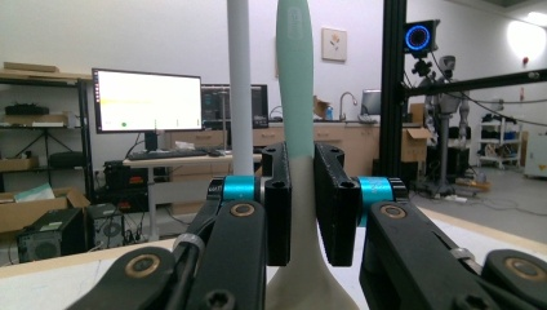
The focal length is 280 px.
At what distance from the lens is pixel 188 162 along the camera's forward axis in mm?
1513

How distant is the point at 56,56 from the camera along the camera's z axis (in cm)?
243.8

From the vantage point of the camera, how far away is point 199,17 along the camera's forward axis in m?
2.859

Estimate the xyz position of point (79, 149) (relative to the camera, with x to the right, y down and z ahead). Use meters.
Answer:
(-1.828, -0.047, 2.627)

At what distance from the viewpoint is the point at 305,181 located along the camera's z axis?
0.323 ft

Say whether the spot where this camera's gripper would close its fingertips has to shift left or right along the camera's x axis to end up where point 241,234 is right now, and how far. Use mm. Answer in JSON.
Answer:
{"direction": "left", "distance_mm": 18}

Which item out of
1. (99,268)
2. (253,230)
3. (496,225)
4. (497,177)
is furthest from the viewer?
(497,177)

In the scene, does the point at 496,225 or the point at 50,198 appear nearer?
the point at 50,198

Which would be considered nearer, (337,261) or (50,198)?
(337,261)

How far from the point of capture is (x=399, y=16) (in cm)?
127.7

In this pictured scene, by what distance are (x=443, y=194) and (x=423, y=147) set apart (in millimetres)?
567

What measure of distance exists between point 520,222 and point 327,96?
2.273 metres

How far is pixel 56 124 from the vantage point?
234.5 centimetres

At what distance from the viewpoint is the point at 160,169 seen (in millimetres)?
2549

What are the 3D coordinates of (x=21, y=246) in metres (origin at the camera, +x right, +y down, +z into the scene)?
(-1.095, 0.400, 1.211)

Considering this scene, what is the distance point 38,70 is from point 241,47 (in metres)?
2.935

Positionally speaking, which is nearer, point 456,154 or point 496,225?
point 496,225

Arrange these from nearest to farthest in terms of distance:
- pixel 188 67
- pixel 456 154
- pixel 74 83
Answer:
pixel 74 83
pixel 188 67
pixel 456 154

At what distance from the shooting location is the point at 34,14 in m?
2.358

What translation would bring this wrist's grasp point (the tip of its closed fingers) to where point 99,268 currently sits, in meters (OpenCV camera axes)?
(-0.242, 0.146, 0.259)

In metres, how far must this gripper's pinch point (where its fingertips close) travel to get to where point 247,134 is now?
0.144

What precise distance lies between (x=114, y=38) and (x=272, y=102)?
168.2 cm

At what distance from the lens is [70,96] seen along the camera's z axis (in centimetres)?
255.3

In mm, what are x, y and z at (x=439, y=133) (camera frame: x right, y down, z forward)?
(2040, -250, 3403)

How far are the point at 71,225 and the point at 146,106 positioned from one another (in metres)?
0.731

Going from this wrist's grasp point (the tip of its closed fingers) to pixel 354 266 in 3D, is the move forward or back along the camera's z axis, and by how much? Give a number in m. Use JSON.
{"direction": "forward", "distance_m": 0.263}

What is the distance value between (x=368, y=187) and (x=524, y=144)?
20.794ft
